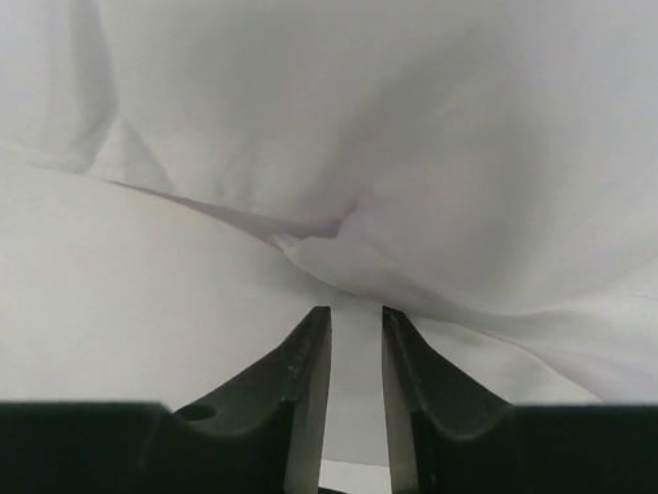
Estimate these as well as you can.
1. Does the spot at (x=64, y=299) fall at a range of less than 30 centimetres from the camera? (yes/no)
Yes.
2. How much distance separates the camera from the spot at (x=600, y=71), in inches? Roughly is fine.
3
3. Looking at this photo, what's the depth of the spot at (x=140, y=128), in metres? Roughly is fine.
0.12
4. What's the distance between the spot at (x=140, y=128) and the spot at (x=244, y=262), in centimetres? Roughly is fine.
4
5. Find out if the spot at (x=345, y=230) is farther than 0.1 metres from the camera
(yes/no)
Yes.
